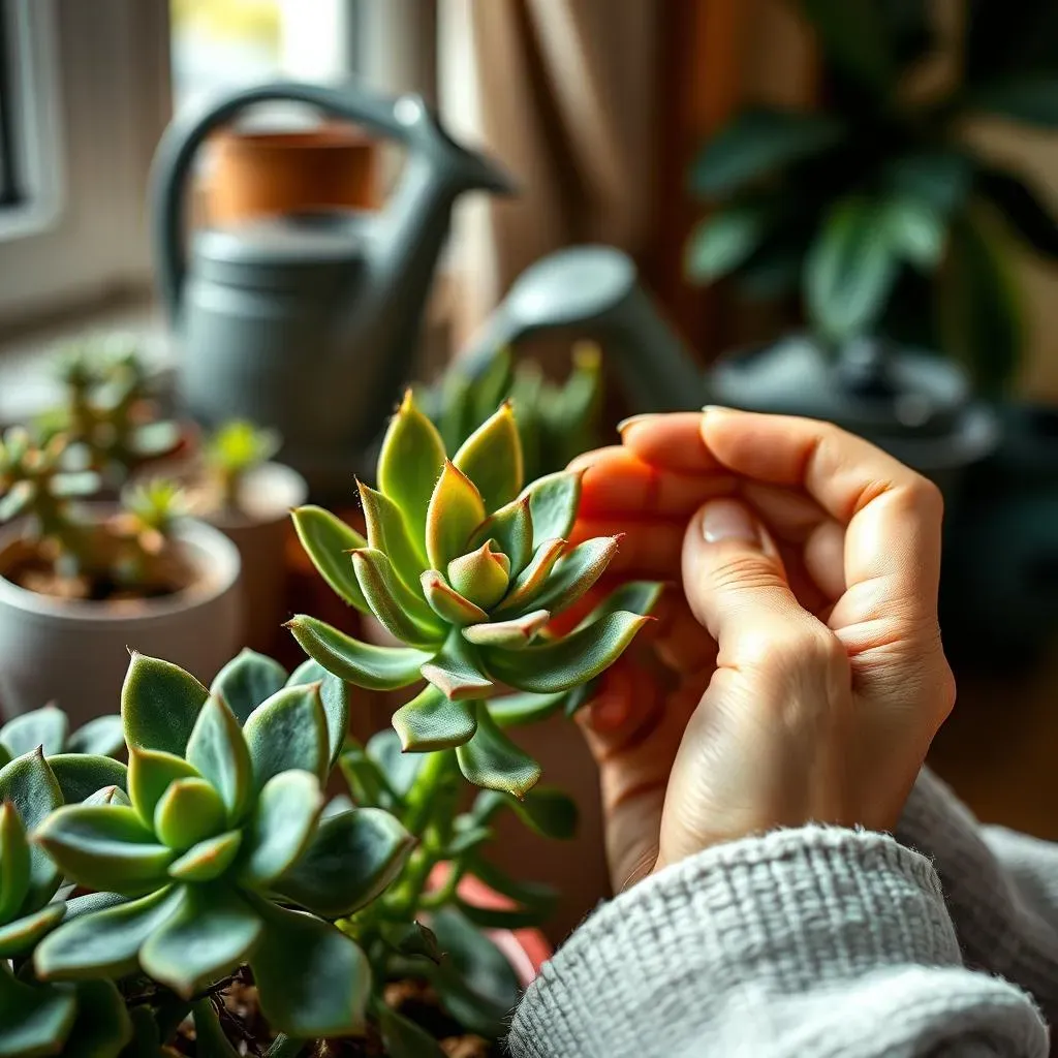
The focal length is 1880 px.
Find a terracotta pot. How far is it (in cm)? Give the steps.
Pixel: (290, 172)
Endpoints: (206, 184), (377, 163)
Size in the image = √((377 − 206)² + (184 − 163)²) = 172 px
Actual size ≈ 10.5 cm
Depth = focal length × actual size / size in the image = 1880 × 10.5 / 172 = 114.8 cm
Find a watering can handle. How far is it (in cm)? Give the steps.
Pixel: (224, 112)
Endpoints: (152, 213), (416, 96)
Size in the image = √((416 − 152)² + (213 − 96)²) = 289 px
Actual size ≈ 15.0 cm
Depth = focal length × actual size / size in the image = 1880 × 15.0 / 289 = 97.6 cm
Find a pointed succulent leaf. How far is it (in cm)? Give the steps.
Pixel: (411, 466)
Endpoints: (409, 390), (423, 557)
Size in the image = √((423 − 409)² + (557 − 390)²) = 168 px
Actual size ≈ 5.4 cm
Depth = focal length × actual size / size in the image = 1880 × 5.4 / 168 = 60.4 cm
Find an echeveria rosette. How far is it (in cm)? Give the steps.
Pixel: (464, 590)
Endpoints: (409, 394), (524, 790)
Size in the image = √((524 − 409)² + (790 − 394)²) = 412 px
Actual size ≈ 13.0 cm
Depth = focal length × actual size / size in the image = 1880 × 13.0 / 412 = 59.3 cm
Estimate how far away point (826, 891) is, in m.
0.560
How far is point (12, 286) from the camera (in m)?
1.132
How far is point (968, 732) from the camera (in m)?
1.177
